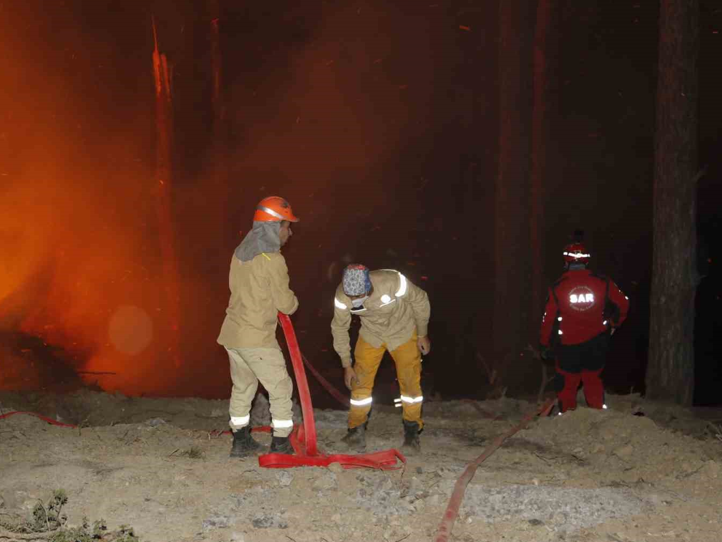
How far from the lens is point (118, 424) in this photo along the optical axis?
6864 millimetres

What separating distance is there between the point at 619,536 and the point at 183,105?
11206 mm

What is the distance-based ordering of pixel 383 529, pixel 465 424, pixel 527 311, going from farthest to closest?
pixel 527 311
pixel 465 424
pixel 383 529

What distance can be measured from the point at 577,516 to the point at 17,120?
13511mm

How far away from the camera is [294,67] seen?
42.3ft

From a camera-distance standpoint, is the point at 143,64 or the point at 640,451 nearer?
the point at 640,451

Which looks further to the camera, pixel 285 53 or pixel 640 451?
pixel 285 53

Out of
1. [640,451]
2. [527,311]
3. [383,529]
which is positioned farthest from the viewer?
[527,311]

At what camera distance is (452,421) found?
786 cm

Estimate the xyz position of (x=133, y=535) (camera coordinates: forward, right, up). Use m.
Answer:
(3.94, -1.27, -1.47)

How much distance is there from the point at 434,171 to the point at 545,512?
8647mm

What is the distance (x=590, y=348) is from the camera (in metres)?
7.21

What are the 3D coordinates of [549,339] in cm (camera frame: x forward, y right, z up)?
(729, 196, -71)

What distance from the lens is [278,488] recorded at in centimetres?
484

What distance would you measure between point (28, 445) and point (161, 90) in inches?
349

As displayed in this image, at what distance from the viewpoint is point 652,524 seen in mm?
4311

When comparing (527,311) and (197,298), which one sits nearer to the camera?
(527,311)

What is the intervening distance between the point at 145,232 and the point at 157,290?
45.0 inches

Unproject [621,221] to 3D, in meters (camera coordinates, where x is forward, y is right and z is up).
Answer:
(11.64, 4.32, 0.82)

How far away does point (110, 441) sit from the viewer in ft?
20.2

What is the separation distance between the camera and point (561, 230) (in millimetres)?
11581

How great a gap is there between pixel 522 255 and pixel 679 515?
715cm

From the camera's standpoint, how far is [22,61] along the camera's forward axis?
46.1 ft
